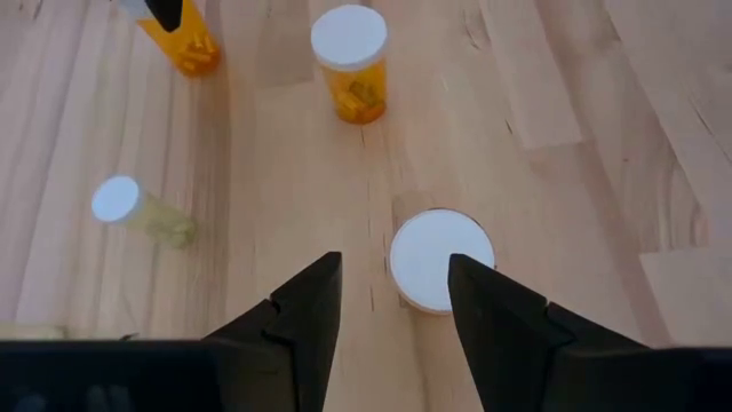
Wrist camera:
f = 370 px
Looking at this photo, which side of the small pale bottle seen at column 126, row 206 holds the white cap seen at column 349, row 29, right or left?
Right

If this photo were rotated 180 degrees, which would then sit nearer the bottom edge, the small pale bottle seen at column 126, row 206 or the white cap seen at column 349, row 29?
The white cap

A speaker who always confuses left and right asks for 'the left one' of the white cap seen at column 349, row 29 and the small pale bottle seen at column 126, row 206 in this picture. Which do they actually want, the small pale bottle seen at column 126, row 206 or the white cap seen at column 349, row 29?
The white cap

